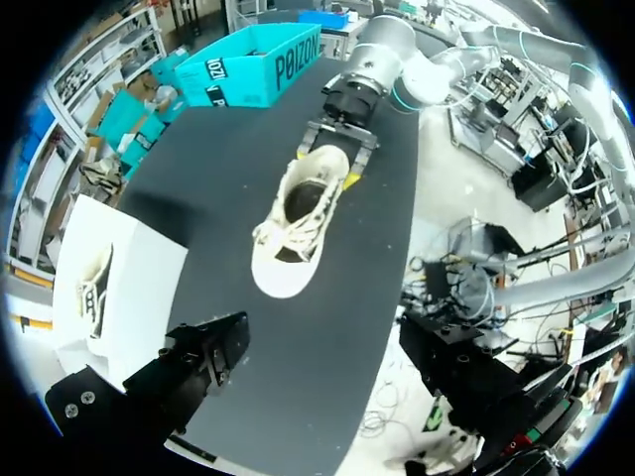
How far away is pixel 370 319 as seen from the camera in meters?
0.313

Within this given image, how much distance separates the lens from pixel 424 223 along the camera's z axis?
3.690ft

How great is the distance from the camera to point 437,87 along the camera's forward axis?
268 mm

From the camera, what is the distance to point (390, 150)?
41.7 centimetres

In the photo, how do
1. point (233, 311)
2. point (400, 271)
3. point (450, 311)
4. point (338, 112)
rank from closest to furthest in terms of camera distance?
point (338, 112), point (233, 311), point (400, 271), point (450, 311)

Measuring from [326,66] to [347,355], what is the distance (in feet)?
2.658

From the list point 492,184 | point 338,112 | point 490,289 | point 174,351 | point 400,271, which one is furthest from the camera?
point 492,184

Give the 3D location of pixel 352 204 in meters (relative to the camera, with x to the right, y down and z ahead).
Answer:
(0.053, -0.070, 0.368)

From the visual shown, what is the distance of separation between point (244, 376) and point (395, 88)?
1.952 ft

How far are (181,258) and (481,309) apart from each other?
3.684ft

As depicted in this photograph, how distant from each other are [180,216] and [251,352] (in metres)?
0.285

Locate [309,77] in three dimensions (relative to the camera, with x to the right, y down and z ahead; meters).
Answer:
(-0.043, -0.510, 0.494)

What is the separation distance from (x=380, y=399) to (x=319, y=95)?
1.342 m

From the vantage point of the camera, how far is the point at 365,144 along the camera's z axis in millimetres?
317

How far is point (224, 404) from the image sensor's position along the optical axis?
25.1 centimetres

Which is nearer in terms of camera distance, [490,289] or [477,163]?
[490,289]

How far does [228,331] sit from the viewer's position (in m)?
0.081

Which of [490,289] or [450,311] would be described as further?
[450,311]

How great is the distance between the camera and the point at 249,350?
28.6cm

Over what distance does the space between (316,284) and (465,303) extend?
97.0cm

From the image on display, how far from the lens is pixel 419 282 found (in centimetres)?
100.0

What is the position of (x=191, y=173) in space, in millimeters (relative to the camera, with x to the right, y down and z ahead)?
(-282, -153, 369)
